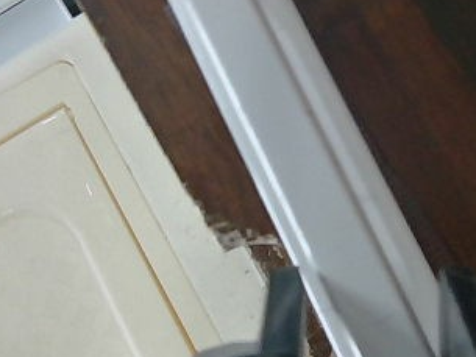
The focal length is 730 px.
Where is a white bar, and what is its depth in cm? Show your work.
Pixel: (333, 209)
Edge pixels: (276, 223), (380, 173)
Apparent span = sqrt((380 - 276)^2 + (223 - 173)^2) = 115 px
True span: about 2.4 cm
Depth = focal length * true span / apparent span = 730 * 2.4 / 115 = 15.2 cm
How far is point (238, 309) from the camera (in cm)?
29.9
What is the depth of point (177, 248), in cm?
30.7
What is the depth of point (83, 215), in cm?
31.6
